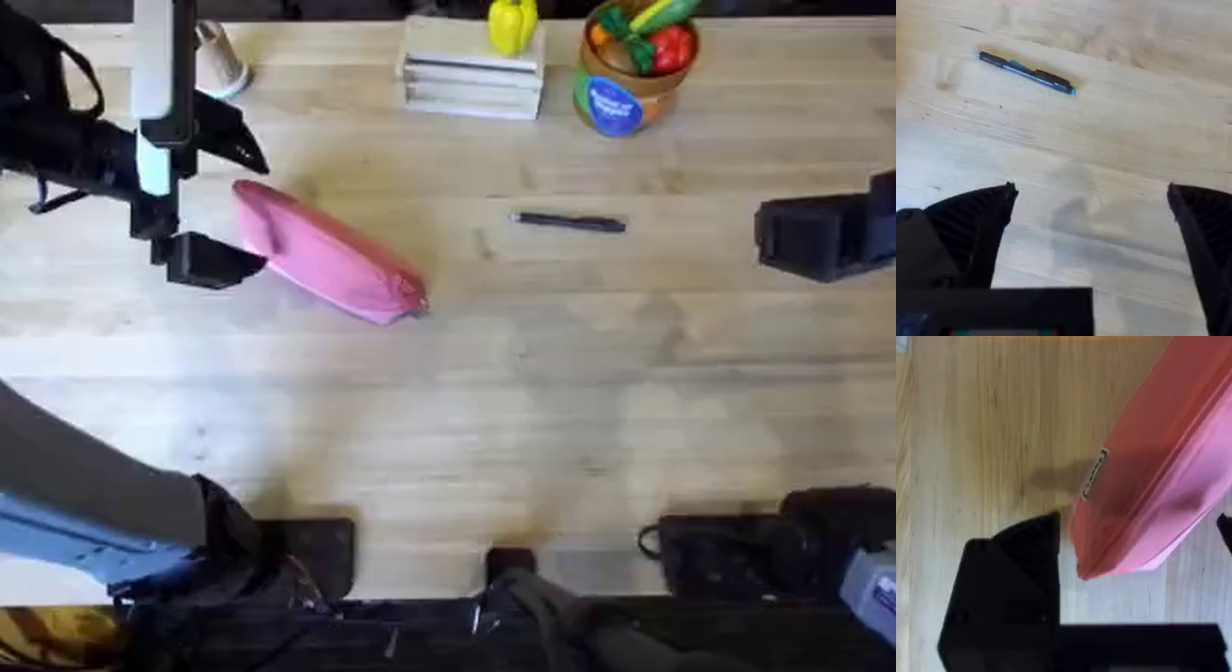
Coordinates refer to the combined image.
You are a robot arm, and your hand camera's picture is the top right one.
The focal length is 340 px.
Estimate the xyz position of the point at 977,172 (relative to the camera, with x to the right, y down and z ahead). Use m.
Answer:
(-0.107, 0.005, 0.436)

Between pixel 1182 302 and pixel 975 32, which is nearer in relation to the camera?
pixel 1182 302

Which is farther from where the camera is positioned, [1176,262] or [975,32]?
[975,32]

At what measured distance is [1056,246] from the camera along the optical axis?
421 mm

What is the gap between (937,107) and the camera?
1.468 ft

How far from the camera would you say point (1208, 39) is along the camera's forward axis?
43.6cm

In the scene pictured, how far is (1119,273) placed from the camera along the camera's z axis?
1.355 ft

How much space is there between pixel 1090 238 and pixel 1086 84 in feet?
0.64

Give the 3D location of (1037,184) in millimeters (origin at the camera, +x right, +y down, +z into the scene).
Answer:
(-33, 20, 430)

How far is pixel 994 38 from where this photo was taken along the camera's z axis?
0.45 m

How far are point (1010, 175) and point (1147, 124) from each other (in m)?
0.18

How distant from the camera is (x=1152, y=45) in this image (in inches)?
17.24

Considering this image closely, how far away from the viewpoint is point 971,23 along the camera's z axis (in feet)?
1.49

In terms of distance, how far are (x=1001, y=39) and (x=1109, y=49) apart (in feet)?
0.47

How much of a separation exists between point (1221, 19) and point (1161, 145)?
19.2 centimetres

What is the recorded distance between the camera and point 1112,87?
1.432 ft
